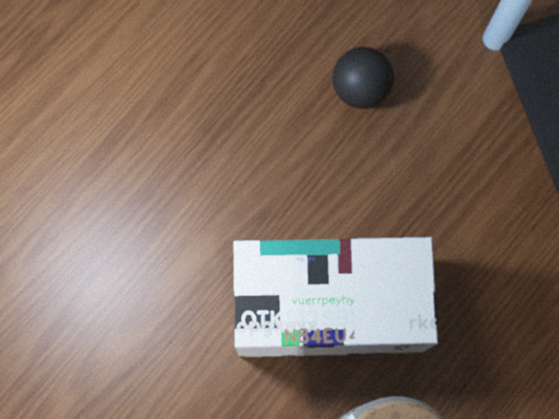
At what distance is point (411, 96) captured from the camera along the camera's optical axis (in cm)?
73.2

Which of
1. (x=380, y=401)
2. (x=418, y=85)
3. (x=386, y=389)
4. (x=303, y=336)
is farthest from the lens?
(x=418, y=85)

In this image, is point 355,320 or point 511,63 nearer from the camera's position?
point 355,320

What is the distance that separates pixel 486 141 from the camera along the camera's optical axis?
725 millimetres

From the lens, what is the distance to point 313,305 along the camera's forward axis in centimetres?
62.5

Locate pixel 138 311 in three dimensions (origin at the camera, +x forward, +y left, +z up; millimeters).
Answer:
(697, 96, -69)

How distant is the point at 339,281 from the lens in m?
0.63

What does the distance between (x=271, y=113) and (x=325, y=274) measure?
0.15m

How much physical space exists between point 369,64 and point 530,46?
0.12 m

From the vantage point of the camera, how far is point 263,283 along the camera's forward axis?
0.63 metres

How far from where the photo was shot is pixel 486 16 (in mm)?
746

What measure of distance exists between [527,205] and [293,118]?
17.5 cm

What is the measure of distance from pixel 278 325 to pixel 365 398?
0.10 metres

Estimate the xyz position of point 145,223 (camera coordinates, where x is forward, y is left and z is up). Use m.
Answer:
(0.710, 0.093, -0.009)

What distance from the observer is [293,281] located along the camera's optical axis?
628 mm

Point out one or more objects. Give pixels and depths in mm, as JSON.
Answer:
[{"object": "ball", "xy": [362, 78], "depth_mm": 691}]

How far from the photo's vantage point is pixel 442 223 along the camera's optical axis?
0.71 m
